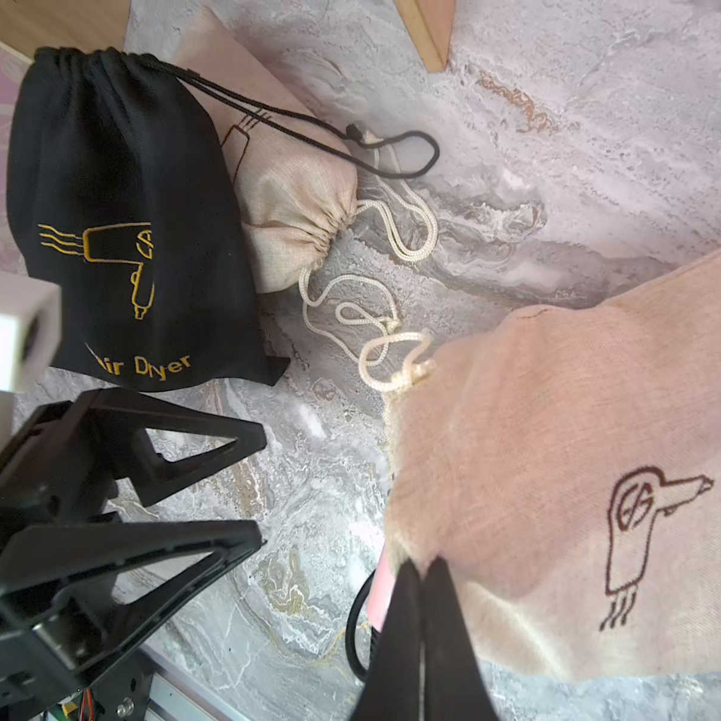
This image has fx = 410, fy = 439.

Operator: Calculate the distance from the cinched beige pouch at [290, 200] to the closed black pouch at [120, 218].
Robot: Approx. 11 centimetres
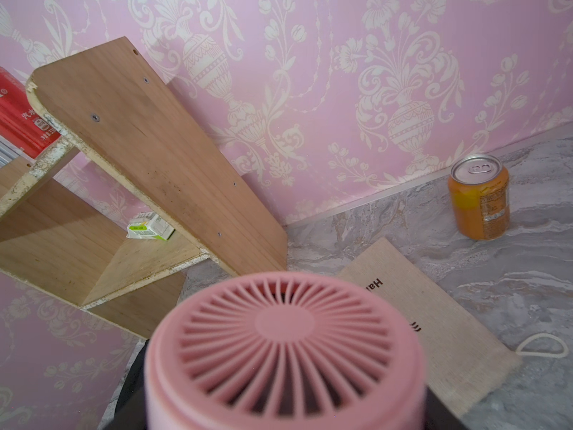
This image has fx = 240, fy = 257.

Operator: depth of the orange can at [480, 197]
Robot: Approx. 31 centimetres
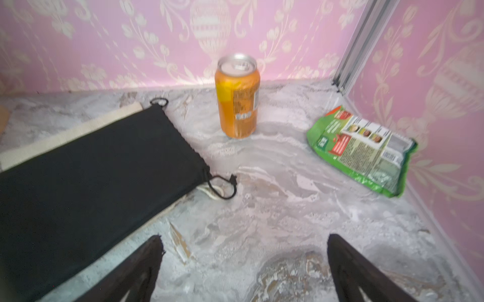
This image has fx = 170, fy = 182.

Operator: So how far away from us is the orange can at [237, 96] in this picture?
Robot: Approx. 23 centimetres
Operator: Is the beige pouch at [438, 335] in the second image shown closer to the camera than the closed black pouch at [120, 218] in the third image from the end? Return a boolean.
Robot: False
